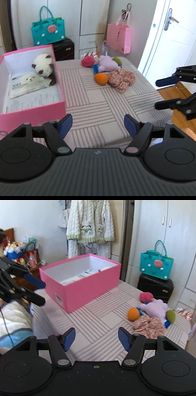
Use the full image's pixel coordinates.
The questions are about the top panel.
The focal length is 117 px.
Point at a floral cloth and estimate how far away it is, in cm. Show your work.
Pixel: (122, 81)
Opposite edges: (113, 70), (128, 86)
Size in pixels = √((128 − 113)² + (86 − 70)²) = 22 px
Actual size ≈ 8.3 cm
Distance = focal length × actual size ÷ size in pixels = 117 × 8.3 ÷ 22 = 44.1 cm
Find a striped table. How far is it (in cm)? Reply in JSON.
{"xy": [96, 102], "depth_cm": 36.2}
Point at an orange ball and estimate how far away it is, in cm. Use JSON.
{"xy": [101, 79], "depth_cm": 41.0}
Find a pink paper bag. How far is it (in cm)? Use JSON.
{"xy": [118, 37], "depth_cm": 105.1}
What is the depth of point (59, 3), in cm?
84.6
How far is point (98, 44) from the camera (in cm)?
141.5
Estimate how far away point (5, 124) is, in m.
0.181
